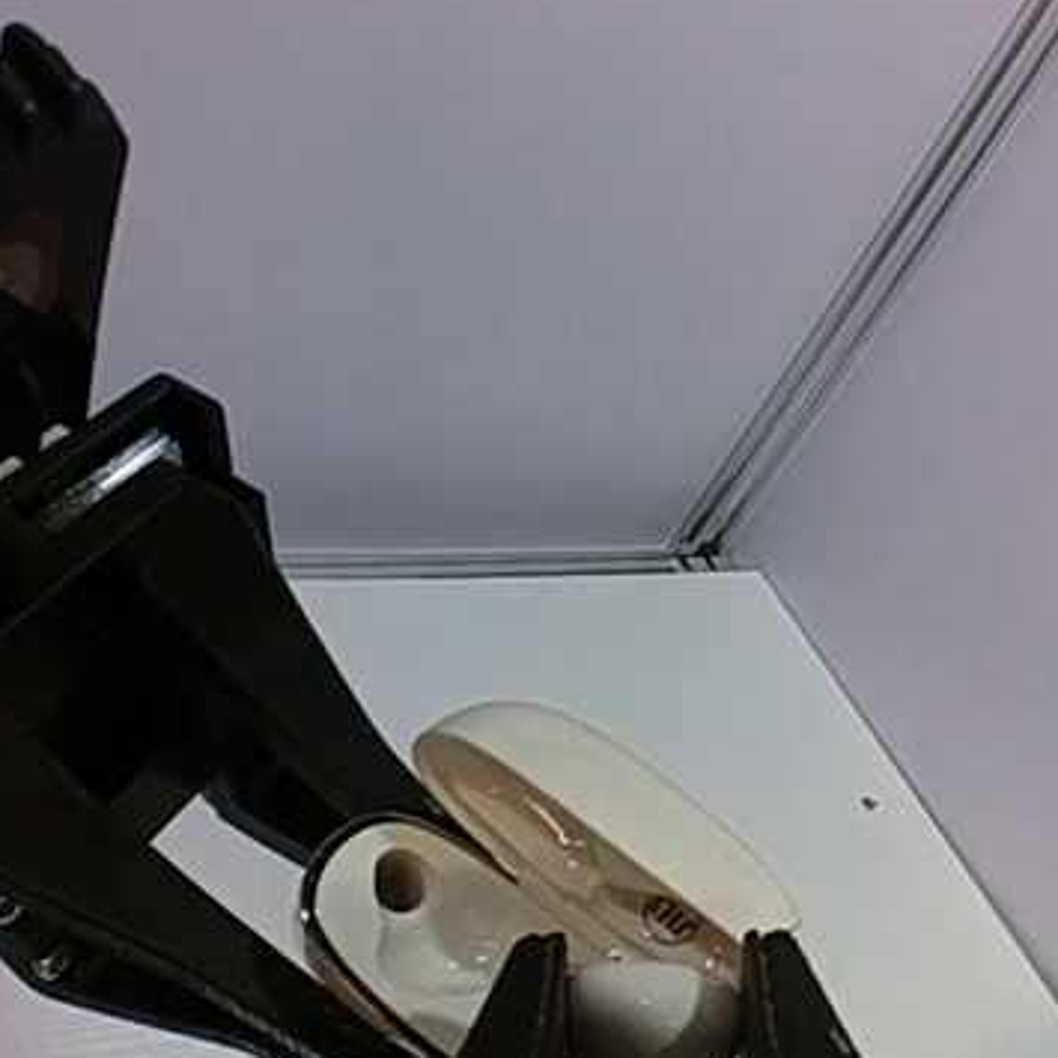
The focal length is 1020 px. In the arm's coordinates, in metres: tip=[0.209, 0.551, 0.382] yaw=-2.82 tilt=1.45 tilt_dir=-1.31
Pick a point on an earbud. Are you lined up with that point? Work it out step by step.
Earbud: at (651, 1023)
Going straight down, the gripper lands at: (650, 977)
Error right in the picture ≈ -0.004 m
Error up in the picture ≈ -0.010 m
Picture right, in the arm's axes = (cos(yaw), sin(yaw)) = (cos(-2.82), sin(-2.82)) = (-0.949, -0.316)
Picture up, in the arm's axes = (-sin(yaw), cos(yaw)) = (0.316, -0.949)
Move = error right × picture right + error up × picture up = -0.004 × (-0.949, -0.316) + (-0.010) × (0.316, -0.949) = (0.001, 0.011) m
Goal = tip + move = (0.209, 0.551) + (0.001, 0.011) = (0.210, 0.562) m
Length of the move = √(0.001² + 0.011²) = 0.011 m
Lined up (within 0.02 m)? 0.011 < 0.02, so yes
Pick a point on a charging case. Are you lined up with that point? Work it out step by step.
Charging case: at (591, 850)
Going straight down, the gripper lands at: (650, 977)
Error right in the picture ≈ -0.005 m
Error up in the picture ≈ 0.015 m
Picture right, in the arm's axes = (cos(yaw), sin(yaw)) = (cos(-2.82), sin(-2.82)) = (-0.949, -0.316)
Picture up, in the arm's axes = (-sin(yaw), cos(yaw)) = (0.316, -0.949)
Move = error right × picture right + error up × picture up = -0.005 × (-0.949, -0.316) + 0.015 × (0.316, -0.949) = (0.009, -0.013) m
Goal = tip + move = (0.209, 0.551) + (0.009, -0.013) = (0.218, 0.538) m
Length of the move = √(0.009² + (-0.013)²) = 0.016 m
Lined up (within 0.02 m)? 0.016 < 0.02, so yes
